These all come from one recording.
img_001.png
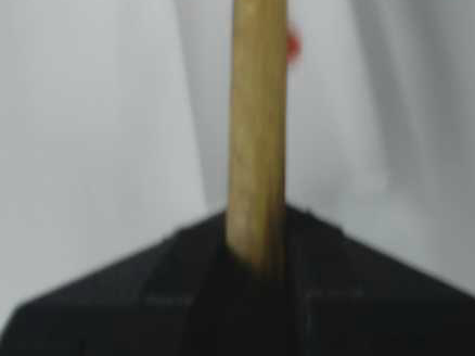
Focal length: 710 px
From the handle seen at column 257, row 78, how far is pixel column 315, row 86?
About 9.0 centimetres apart.
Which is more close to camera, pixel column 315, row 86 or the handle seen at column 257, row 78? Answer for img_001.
Pretty sure it's the handle seen at column 257, row 78.
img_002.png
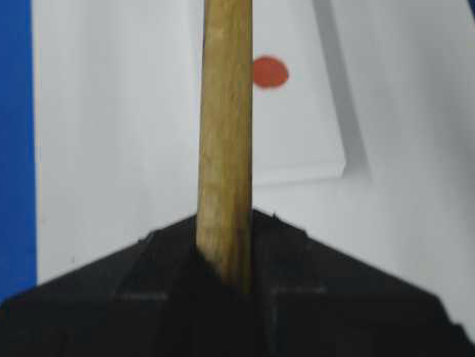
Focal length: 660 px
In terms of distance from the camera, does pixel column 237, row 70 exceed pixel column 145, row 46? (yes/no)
no
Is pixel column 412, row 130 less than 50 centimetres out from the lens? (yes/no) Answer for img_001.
yes
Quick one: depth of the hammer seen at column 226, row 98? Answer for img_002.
Depth: 13.0 centimetres.
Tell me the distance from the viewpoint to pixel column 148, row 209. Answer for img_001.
Close to 22.5 centimetres.
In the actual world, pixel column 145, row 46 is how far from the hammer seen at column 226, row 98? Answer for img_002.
I'd say 21.5 centimetres.
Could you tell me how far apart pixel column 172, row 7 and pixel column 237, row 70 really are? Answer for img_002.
About 22.5 centimetres apart.
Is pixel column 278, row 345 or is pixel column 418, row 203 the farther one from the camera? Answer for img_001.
Pixel column 418, row 203 is further.
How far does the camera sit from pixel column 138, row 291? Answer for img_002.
Approximately 8.9 centimetres.
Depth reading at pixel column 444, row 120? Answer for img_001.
Looks like 22.9 centimetres.
